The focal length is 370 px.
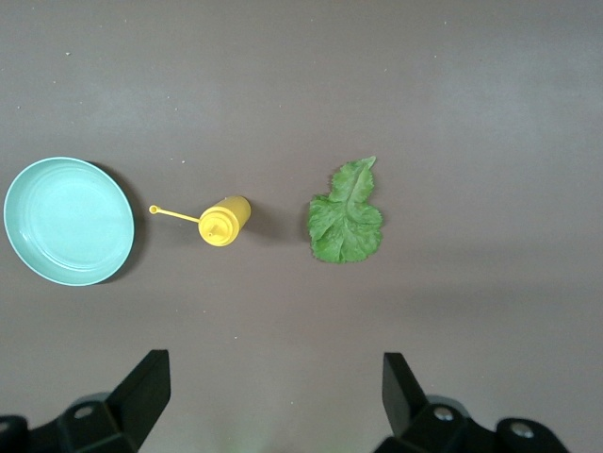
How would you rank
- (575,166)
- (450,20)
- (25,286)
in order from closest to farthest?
(450,20), (575,166), (25,286)

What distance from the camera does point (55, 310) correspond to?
602mm

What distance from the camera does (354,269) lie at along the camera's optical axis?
1.901 ft

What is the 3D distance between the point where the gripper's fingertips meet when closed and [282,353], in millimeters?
469

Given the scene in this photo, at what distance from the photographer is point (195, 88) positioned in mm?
533

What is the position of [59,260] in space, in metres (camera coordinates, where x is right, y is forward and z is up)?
(-0.389, 0.576, -0.051)

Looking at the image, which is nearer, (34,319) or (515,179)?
(515,179)

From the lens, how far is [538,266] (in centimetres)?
57.2

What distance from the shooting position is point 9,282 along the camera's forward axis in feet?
1.949

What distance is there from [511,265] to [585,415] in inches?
12.01

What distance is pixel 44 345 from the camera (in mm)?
613

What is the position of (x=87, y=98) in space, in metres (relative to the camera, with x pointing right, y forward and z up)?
(-0.323, 0.538, 0.193)

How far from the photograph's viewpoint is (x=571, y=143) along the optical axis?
537mm

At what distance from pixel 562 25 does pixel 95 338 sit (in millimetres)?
861

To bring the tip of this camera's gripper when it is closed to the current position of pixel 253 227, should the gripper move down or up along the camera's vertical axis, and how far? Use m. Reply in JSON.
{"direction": "up", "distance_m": 0.060}

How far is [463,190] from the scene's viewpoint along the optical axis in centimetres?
55.3

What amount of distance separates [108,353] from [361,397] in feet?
1.431

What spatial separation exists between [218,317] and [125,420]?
500 millimetres

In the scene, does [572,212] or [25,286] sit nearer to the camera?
[572,212]

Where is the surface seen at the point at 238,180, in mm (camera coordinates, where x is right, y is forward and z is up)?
(-99, 556, 72)

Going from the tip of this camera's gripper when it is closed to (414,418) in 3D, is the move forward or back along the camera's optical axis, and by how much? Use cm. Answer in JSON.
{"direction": "back", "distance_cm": 5.5}

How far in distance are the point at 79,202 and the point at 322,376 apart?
1.576ft

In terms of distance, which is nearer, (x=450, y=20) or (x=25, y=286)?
(x=450, y=20)

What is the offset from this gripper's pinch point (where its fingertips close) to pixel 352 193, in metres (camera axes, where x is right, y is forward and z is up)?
(0.083, 0.379, 0.110)

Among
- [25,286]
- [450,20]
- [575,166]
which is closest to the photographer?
[450,20]

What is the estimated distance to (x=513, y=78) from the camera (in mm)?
523

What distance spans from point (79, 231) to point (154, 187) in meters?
0.140
